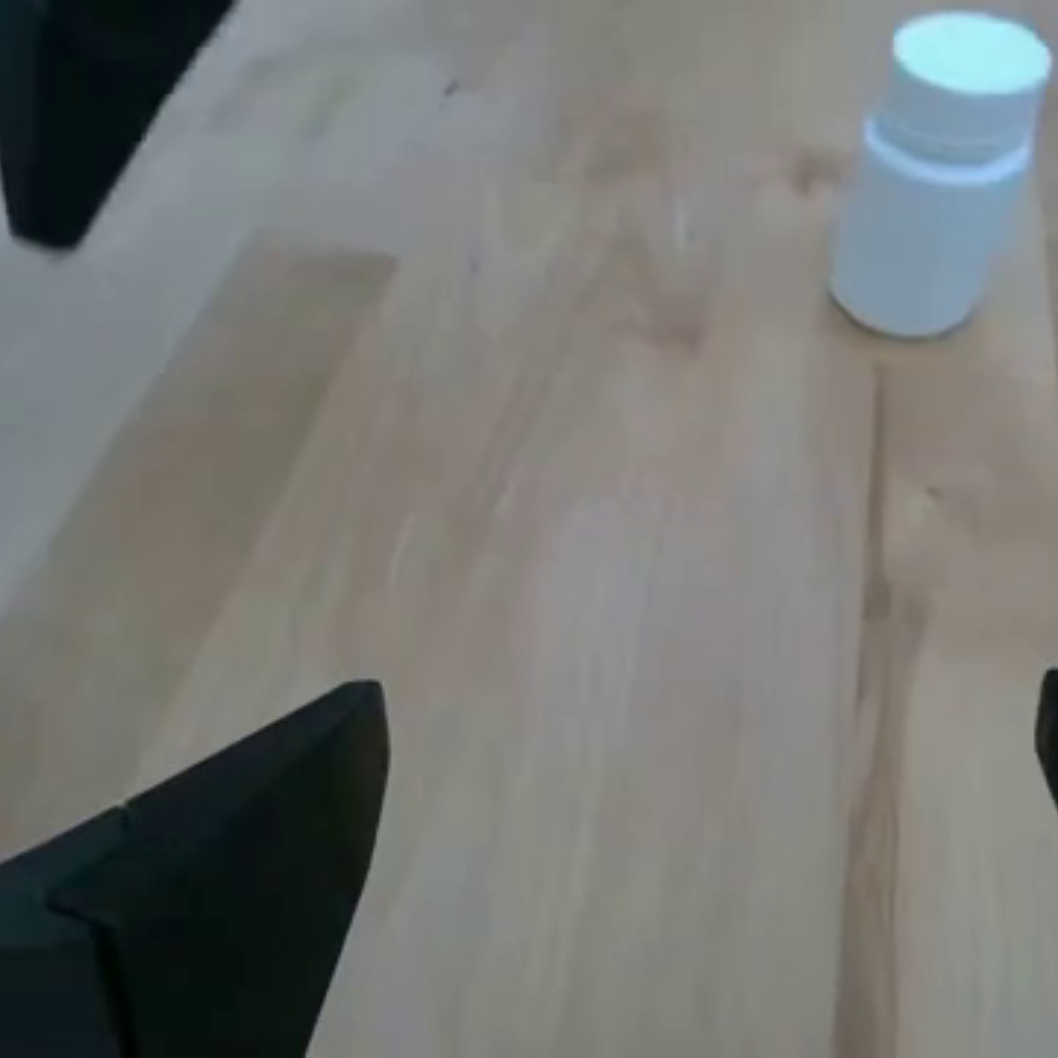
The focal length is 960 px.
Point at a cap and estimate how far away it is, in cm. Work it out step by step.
Position in the image: (974, 60)
Opposite edges: (893, 69), (1037, 99)
Size in pixels = √((1037 - 893)² + (99 - 69)²) = 147 px
True size ≈ 3.2 cm
Distance from the camera = focal length · true size / size in pixels = 960 · 3.2 / 147 = 20.9 cm
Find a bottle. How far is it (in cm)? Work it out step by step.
Position in the image: (947, 151)
Opposite edges: (862, 153), (1018, 197)
Size in pixels = √((1018 - 862)² + (197 - 153)²) = 162 px
True size ≈ 3.9 cm
Distance from the camera = focal length · true size / size in pixels = 960 · 3.9 / 162 = 23.1 cm
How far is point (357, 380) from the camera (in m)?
0.251
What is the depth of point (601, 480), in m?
0.231
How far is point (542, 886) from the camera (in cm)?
17.5
